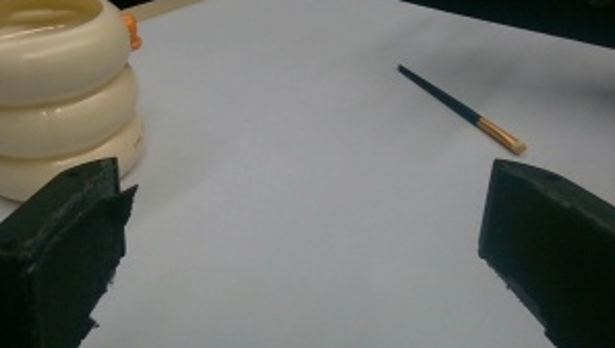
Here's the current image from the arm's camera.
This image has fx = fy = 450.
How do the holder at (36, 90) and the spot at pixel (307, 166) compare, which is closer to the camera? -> The holder at (36, 90), it seems.
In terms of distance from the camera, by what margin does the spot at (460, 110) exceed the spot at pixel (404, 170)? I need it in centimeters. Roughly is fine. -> by 7 cm
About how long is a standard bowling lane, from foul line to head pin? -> About 18 metres (60 feet)
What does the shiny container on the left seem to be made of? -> Glazed ceramic
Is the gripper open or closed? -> The gripper is open.
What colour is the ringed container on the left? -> Cream
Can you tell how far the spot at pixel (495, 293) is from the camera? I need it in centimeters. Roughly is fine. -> I'd estimate 24 cm.
